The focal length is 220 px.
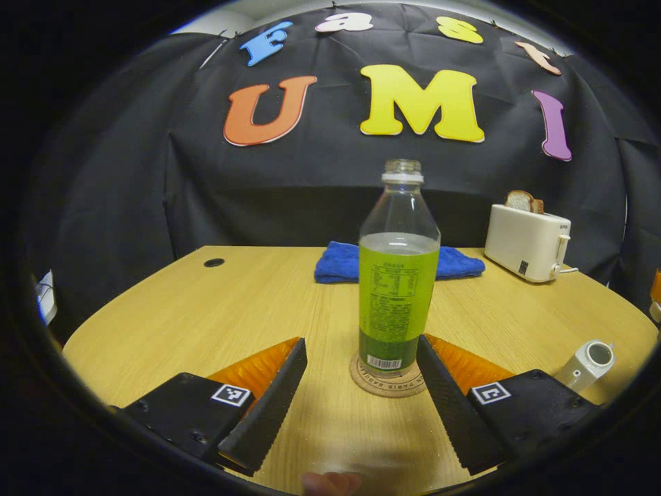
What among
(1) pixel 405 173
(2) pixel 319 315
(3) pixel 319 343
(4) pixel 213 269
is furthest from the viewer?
(4) pixel 213 269

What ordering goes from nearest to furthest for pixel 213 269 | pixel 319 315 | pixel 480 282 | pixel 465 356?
pixel 465 356, pixel 319 315, pixel 480 282, pixel 213 269

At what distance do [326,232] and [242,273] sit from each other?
0.236 meters

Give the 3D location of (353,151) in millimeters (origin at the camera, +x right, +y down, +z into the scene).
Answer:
(48, -257, 471)

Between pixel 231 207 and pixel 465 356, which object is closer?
pixel 465 356

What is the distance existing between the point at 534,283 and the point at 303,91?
0.770 metres

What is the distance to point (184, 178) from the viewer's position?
56.9 cm

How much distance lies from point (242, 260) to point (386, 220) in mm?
408

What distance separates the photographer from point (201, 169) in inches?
21.43

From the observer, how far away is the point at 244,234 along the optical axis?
58.3 cm

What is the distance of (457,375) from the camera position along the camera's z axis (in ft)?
0.266

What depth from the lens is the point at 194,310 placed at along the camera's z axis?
0.875 ft

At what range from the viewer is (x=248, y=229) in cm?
57.4

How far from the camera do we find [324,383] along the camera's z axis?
16.0cm

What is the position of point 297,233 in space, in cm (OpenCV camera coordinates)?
(-8.6, -4.3, 55.4)

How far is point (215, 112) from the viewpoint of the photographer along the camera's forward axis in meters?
0.501

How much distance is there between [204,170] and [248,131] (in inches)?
7.30

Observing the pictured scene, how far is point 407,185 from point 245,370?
0.521 ft

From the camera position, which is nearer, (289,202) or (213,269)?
(213,269)

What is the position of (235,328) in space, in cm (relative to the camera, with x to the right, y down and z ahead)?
(-12.0, 10.9, 23.7)

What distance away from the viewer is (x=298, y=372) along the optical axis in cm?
12.1

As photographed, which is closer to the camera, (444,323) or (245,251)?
(444,323)

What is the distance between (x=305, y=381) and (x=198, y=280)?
31.4 cm
